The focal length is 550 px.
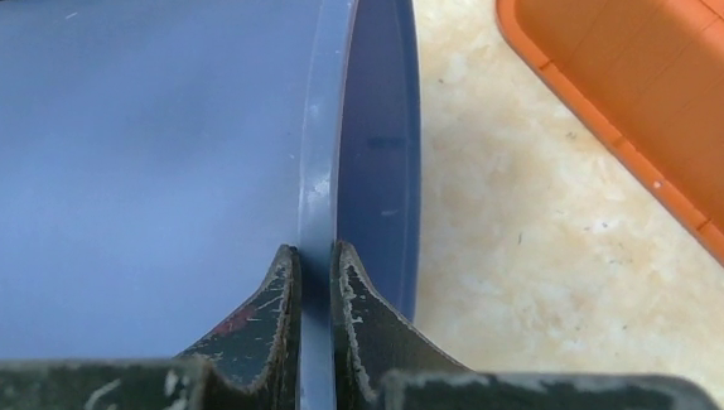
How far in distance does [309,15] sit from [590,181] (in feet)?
0.903

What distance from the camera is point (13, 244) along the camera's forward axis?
0.180 metres

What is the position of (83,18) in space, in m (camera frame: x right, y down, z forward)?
(-0.108, -0.072, 0.202)

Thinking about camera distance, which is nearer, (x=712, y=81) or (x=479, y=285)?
(x=712, y=81)

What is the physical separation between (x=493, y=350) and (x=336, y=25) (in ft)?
0.870

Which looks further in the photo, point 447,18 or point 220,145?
point 447,18

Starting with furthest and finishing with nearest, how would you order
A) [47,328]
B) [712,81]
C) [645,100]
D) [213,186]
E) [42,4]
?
[645,100], [712,81], [42,4], [47,328], [213,186]

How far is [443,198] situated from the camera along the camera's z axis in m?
0.388

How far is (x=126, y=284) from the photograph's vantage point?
170 millimetres

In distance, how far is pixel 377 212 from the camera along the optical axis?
0.988ft

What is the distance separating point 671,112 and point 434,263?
17.4 centimetres

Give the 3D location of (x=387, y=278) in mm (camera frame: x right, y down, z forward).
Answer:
(14, 40, 304)

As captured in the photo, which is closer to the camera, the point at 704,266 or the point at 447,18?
the point at 704,266

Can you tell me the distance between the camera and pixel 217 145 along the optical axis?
0.535 ft

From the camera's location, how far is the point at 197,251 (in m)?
0.162

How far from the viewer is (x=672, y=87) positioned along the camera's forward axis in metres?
0.328

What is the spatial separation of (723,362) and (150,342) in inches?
13.43

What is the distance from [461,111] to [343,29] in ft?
0.846

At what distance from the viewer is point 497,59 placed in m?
0.411

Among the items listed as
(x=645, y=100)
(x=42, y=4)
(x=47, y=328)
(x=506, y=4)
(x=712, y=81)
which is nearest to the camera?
(x=47, y=328)

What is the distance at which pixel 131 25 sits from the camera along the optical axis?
0.192 metres

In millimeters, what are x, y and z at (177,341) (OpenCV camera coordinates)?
(-58, 43, 170)

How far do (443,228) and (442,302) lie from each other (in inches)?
1.96
